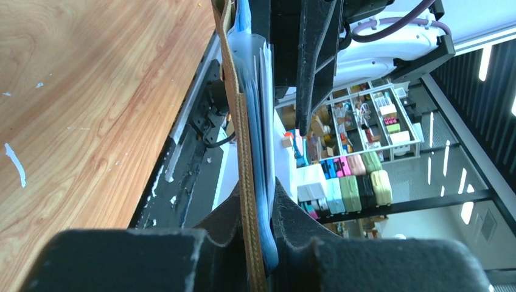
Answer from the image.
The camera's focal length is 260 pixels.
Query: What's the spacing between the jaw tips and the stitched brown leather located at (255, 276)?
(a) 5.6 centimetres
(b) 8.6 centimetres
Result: b
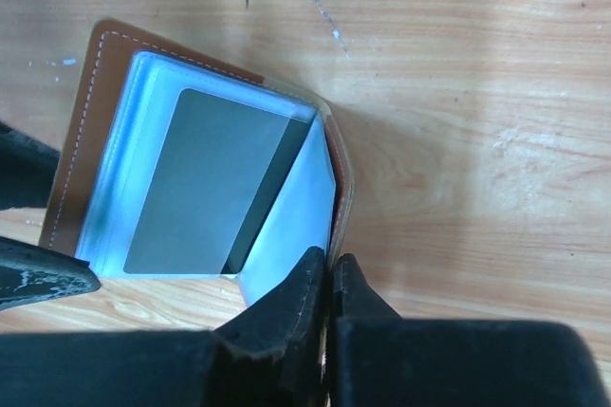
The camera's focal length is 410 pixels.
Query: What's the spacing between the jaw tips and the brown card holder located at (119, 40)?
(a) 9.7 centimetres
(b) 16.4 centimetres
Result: a
